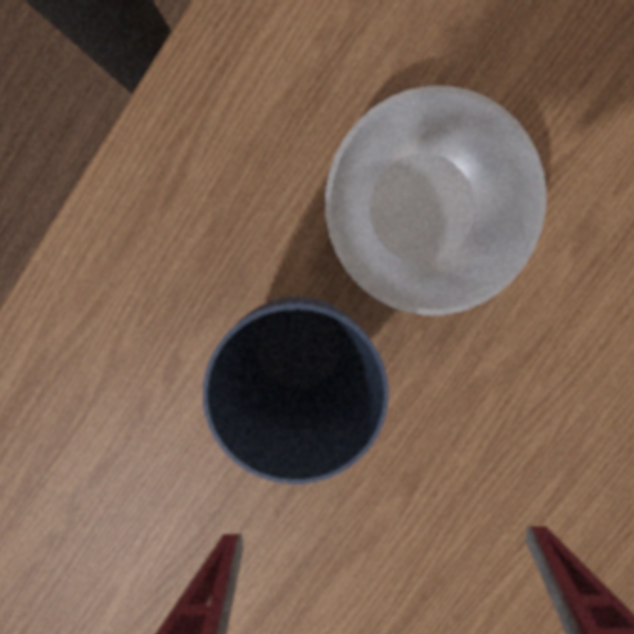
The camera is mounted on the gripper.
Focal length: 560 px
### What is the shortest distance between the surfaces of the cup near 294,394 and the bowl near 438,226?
Approx. 1.8 cm.

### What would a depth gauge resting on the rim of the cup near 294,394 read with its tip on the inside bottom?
Approx. 11.2 cm.

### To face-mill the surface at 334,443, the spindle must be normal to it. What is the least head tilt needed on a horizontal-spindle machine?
Approx. 2°.

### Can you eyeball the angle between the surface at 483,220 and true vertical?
Approx. 53°.

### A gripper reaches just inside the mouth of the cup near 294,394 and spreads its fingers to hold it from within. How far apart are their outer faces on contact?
Approx. 7.4 cm.

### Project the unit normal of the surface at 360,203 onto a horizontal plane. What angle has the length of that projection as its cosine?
Approx. 52°.

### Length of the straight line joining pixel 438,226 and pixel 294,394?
Approx. 13.4 cm.

